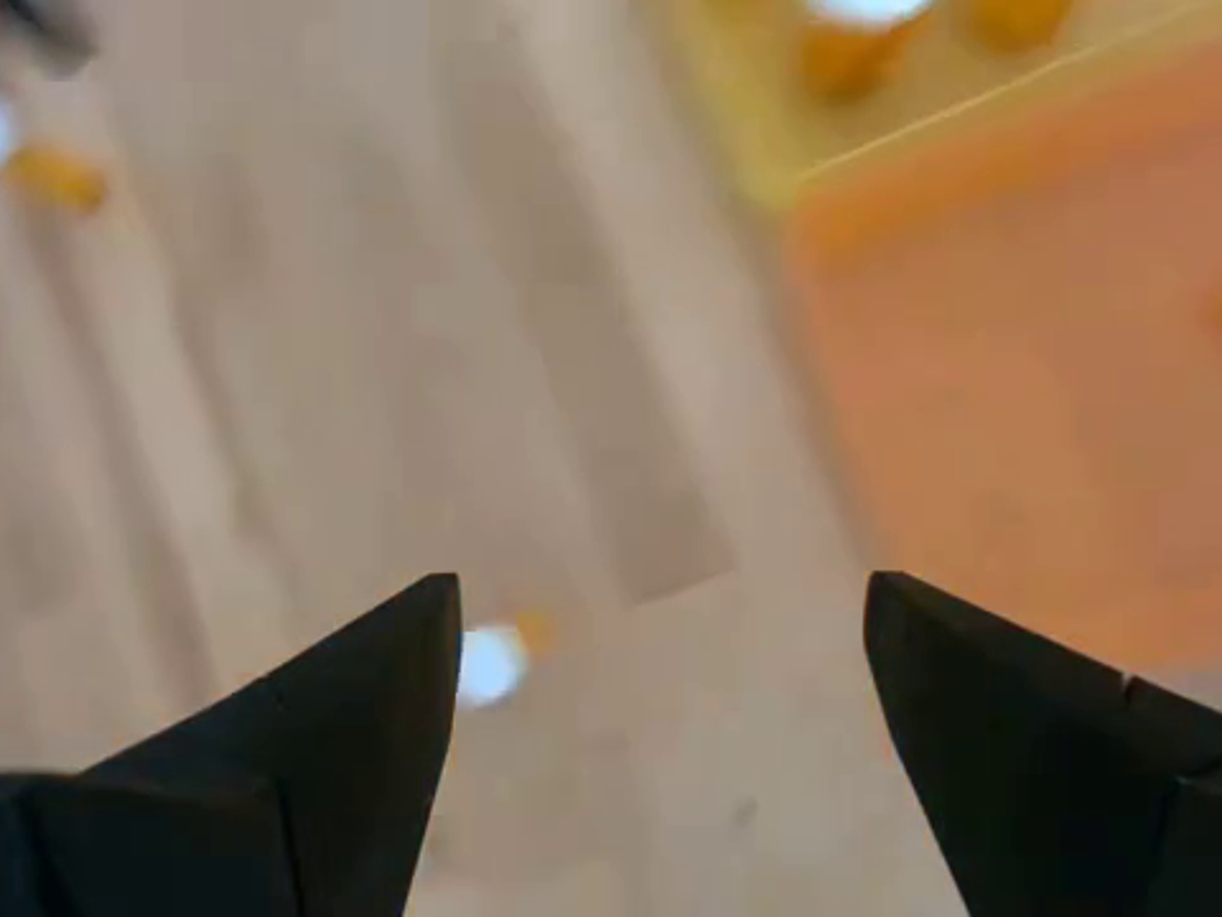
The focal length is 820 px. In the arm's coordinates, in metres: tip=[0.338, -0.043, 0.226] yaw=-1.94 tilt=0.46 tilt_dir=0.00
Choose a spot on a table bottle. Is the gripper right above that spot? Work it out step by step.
Table bottle: pixel (490, 666)
Going straight down, the gripper lands at: (708, 547)
Offset right in the image ≈ -0.073 m
Offset up in the image ≈ -0.040 m
Image right, in the arm's axes = (cos(yaw), sin(yaw)) = (cos(-1.94), sin(-1.94)) = (-0.361, -0.933)
Image up, in the arm's axes = (-sin(yaw), cos(yaw)) = (0.933, -0.361)
Move = offset right × image right + offset up × image up = -0.073 × (-0.361, -0.933) + (-0.040) × (0.933, -0.361) = (-0.011, 0.083) m
Goal = tip + move = (0.338, -0.043) + (-0.011, 0.083) = (0.327, 0.040) m
Distance to move = √((-0.011)² + 0.083²) = 0.084 m
Lined up (within 0.02 m)? 0.084 ≥ 0.02, so no
